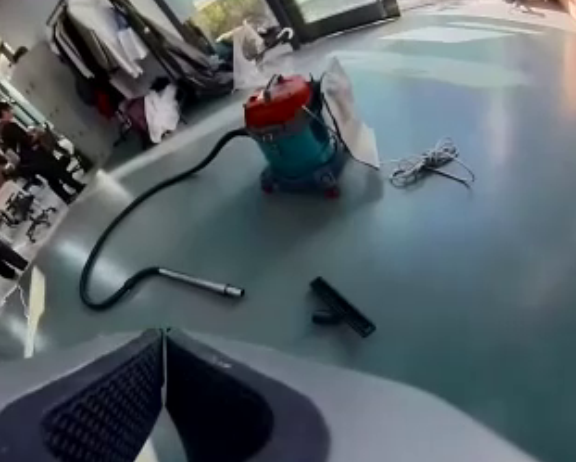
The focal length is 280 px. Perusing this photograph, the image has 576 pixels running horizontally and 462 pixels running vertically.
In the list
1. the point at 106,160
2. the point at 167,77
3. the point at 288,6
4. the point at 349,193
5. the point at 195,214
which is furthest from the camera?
the point at 106,160

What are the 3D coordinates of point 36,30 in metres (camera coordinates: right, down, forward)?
(-2.620, -2.298, 1.772)

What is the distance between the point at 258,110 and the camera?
3.345 feet

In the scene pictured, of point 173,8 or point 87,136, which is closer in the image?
point 173,8

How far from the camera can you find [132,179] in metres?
2.028

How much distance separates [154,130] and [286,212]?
5.337ft

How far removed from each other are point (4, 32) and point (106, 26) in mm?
2339

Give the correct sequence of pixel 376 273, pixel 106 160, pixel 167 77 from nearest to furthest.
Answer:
pixel 376 273, pixel 167 77, pixel 106 160

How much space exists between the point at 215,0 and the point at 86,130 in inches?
87.98

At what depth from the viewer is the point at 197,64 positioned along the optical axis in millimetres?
1946

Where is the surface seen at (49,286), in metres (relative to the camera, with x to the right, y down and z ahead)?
(-1.752, 0.506, 1.615)

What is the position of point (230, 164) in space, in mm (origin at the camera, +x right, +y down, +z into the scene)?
(-318, -386, 1595)

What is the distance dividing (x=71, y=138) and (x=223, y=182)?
3.014 m

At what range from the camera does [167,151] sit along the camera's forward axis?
2.053 meters

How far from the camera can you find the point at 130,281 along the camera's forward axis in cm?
131.4

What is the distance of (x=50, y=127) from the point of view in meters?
2.987

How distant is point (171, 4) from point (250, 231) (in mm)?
2278

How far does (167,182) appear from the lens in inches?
68.27

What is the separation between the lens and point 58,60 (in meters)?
2.078

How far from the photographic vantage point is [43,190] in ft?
10.868

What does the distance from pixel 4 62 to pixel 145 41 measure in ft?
13.310

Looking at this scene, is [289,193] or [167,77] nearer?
[289,193]

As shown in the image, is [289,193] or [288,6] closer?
[289,193]
